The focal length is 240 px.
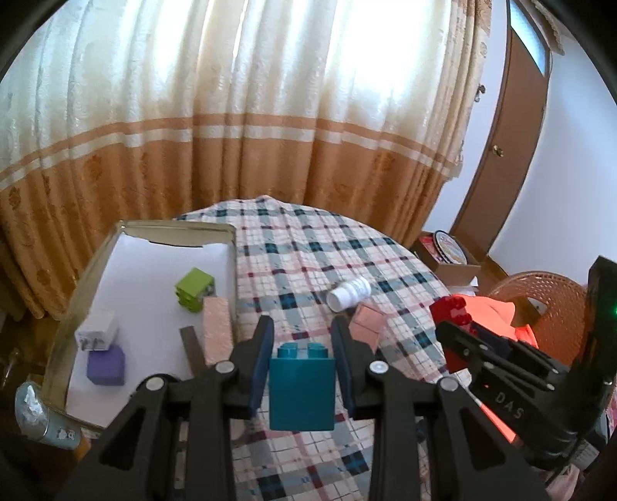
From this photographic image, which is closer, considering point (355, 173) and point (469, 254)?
point (355, 173)

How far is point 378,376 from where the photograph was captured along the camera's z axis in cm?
7.2

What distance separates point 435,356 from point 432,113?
0.760 metres

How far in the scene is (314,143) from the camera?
0.612 m

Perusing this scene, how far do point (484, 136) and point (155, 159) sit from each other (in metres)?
1.519

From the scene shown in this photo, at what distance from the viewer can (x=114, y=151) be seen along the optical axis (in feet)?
1.498

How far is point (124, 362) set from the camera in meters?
0.176

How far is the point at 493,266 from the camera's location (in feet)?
5.521

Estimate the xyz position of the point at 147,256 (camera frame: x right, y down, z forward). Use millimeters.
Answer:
(-225, -12, 292)

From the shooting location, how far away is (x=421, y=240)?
1030mm

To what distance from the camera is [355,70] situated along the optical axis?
472 millimetres

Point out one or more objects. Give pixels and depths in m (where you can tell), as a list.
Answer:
- green block (193, 289): 0.242 m
- dark strip (191, 348): 0.194 m
- teal toy brick (302, 389): 0.097 m
- white ribbed bottle (349, 293): 0.295 m
- cardboard box (154, 229): 0.306 m
- purple block (107, 364)

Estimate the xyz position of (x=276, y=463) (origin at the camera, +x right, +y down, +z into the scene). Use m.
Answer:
(-0.022, 0.173, 0.149)

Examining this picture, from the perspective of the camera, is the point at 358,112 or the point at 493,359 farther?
the point at 358,112

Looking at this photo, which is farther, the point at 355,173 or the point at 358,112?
the point at 355,173

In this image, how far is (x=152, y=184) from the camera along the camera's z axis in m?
0.538

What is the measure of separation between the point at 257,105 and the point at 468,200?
4.271 feet

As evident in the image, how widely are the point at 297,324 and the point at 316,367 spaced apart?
0.188 m
